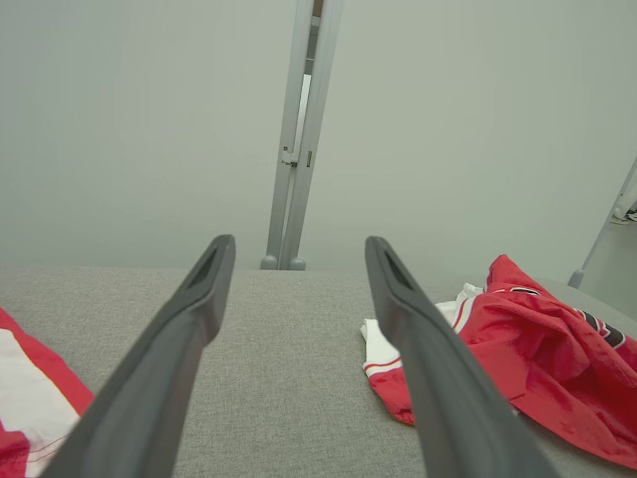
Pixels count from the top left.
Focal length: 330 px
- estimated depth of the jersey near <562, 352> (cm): 31
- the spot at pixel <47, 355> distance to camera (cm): 24
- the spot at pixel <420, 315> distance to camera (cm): 8
